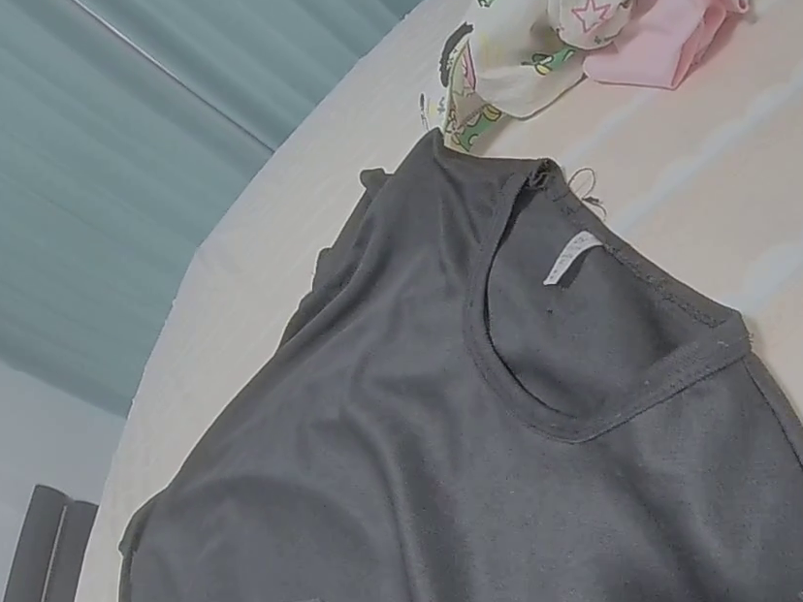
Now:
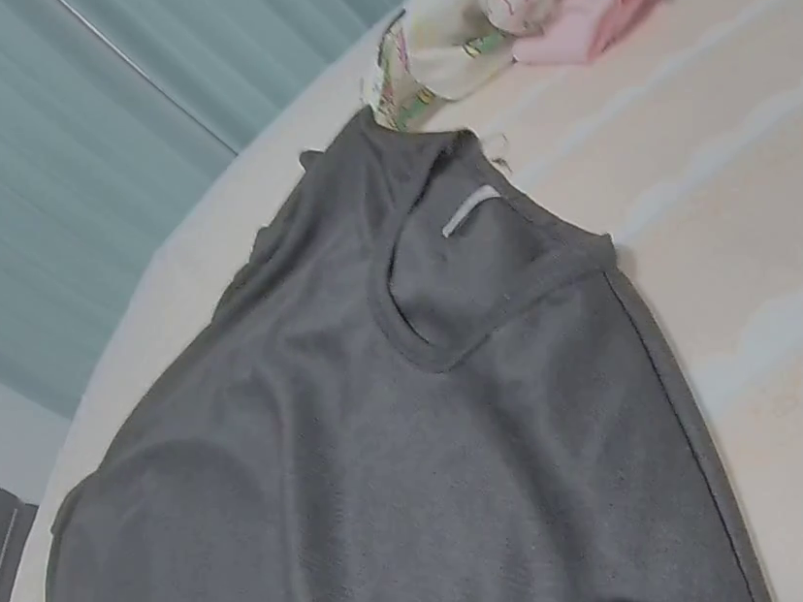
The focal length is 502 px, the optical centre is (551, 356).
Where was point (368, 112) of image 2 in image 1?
[436, 136]
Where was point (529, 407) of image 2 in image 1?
[676, 496]
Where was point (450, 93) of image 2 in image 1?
[518, 111]
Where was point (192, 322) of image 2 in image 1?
[256, 345]
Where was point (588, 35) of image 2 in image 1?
[672, 59]
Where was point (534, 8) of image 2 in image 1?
[608, 24]
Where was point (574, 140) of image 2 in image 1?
[674, 182]
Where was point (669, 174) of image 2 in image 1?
[788, 239]
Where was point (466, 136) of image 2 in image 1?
[549, 167]
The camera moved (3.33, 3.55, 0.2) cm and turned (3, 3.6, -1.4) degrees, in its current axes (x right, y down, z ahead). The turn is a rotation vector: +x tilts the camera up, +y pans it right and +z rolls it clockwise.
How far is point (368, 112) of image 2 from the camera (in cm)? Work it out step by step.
In image 1: (436, 136)
Lens distortion: too large to triangulate
Depth by eye ~ 30.1 cm
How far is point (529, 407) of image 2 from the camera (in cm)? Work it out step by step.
In image 1: (676, 496)
Lens distortion: small
Corrected for the turn = (676, 496) rotated by (-3, -3.6, 1.4) degrees = (641, 525)
Disparity in y = 525 - 407 = 118 px
Pixels from centre = 525 - 356 = 169 px
Depth = (focal length * move down - pixels from centre * move ahead) / disparity = (502 * 3.55 - 169 * 0.2) / 118 = (1782.1 - 33.8) / 118 = 1748.3 / 118 = 14.8 cm
